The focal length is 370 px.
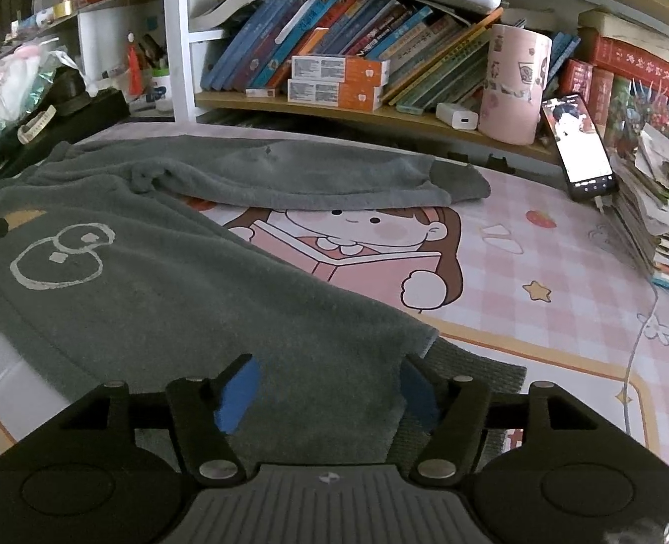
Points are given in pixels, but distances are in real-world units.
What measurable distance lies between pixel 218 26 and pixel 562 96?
1.909ft

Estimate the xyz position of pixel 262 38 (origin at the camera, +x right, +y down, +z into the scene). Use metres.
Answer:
(-0.125, -0.415, 0.557)

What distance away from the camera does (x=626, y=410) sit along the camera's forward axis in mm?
169

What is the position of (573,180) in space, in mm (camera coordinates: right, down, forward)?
(323, -123, 414)

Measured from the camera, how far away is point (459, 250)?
0.304 metres

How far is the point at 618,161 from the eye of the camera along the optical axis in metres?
0.369

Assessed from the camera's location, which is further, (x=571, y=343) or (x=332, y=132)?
(x=332, y=132)

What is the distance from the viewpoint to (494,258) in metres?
0.298

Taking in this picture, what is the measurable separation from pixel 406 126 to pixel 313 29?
0.781 ft

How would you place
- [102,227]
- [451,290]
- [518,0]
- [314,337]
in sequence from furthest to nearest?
[518,0] > [102,227] > [451,290] > [314,337]

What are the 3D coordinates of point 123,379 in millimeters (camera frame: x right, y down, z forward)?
(-120, 61, 181)

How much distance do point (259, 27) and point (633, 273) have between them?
2.206ft

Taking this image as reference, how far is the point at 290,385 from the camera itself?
0.187 metres

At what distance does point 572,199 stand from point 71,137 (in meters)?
0.875

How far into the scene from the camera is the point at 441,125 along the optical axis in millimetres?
488

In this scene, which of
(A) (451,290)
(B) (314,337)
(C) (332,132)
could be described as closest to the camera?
(B) (314,337)

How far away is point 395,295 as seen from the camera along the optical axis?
0.843 feet

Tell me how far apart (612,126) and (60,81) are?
0.999 metres

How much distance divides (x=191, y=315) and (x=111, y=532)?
198mm

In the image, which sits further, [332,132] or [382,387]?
[332,132]

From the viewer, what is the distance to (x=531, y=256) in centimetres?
30.3

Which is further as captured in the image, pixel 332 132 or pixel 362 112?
pixel 332 132

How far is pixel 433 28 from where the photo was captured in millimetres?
475
